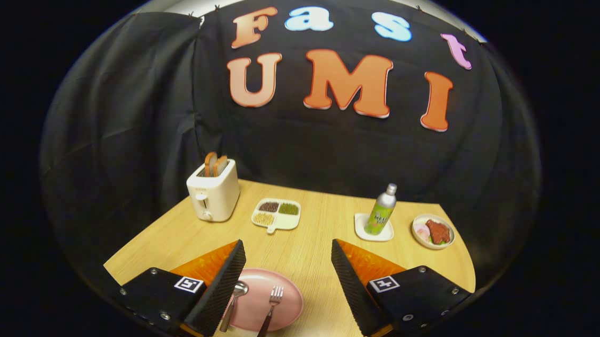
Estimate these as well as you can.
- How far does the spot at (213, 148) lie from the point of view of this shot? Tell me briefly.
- Around 0.916 m.
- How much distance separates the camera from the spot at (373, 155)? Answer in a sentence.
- I'd say 0.720 m.
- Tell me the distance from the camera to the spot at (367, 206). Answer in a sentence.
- It's 0.691 m away.
